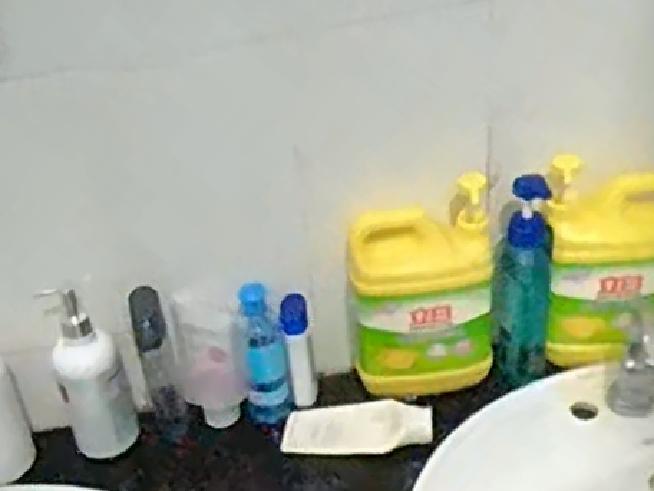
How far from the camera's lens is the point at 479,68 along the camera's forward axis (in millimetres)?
873

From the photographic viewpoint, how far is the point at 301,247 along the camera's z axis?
0.990 meters

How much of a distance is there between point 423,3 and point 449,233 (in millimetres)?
225

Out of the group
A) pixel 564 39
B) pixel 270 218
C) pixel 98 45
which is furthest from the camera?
pixel 270 218

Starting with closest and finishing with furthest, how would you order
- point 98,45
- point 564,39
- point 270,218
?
point 98,45 → point 564,39 → point 270,218

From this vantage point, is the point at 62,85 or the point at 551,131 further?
the point at 551,131

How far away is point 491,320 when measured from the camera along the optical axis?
0.958 meters

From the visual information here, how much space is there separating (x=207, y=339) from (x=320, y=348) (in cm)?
14.1

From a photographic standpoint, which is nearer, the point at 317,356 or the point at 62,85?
the point at 62,85

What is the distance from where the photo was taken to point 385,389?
983 mm

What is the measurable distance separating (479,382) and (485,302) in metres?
0.105

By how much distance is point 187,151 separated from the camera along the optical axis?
3.078ft

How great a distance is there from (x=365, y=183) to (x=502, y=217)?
14.8 cm

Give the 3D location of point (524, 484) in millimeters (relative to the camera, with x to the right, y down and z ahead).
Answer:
(189, 229, 874)

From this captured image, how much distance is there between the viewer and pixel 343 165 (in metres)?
0.961

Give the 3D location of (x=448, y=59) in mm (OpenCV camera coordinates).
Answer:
(116, -179, 872)

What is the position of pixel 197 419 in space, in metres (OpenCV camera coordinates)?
(-0.143, 0.192, 0.986)

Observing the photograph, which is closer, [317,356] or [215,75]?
[215,75]

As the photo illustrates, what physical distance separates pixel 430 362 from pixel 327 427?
0.131 meters

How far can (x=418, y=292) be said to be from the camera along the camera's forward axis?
0.913 m

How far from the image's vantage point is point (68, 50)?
2.645ft

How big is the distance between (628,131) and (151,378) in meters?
0.573

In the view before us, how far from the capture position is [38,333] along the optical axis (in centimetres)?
89.5
